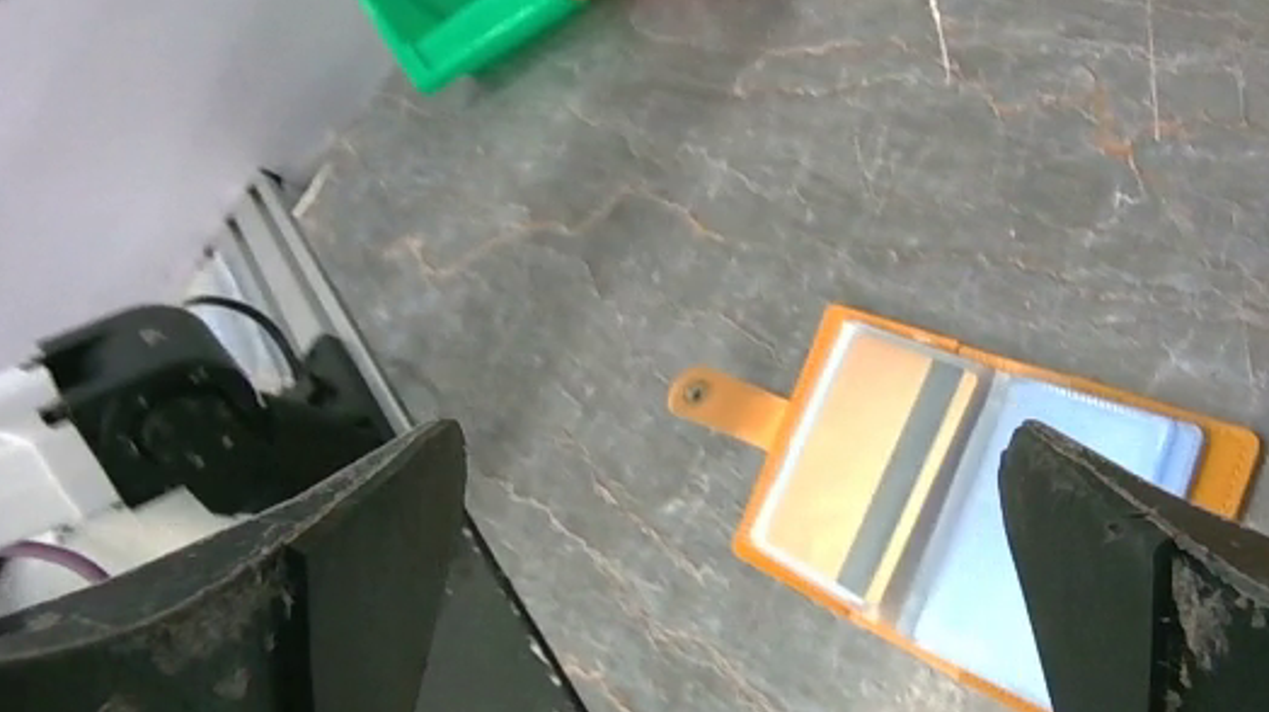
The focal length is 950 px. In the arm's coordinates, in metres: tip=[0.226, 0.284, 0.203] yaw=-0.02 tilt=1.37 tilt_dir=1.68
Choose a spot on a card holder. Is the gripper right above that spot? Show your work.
Card holder: pixel (873, 512)
Where the gripper would land: (1071, 603)
Gap right in the picture ~ -0.061 m
Gap up in the picture ~ 0.037 m
Picture right, in the arm's axes = (cos(yaw), sin(yaw)) = (cos(-0.02), sin(-0.02)) = (1.000, -0.020)
Picture up, in the arm's axes = (-sin(yaw), cos(yaw)) = (0.020, 1.000)
Move = gap right * picture right + gap up * picture up = -0.061 * (1.000, -0.020) + 0.037 * (0.020, 1.000) = (-0.060, 0.038) m
New position = tip + move = (0.226, 0.284) + (-0.060, 0.038) = (0.166, 0.322) m
Length of the move = sqrt((-0.060)**2 + 0.038**2) = 0.071 m
Lined up (within 0.02 m)? 0.071 >= 0.02, so no
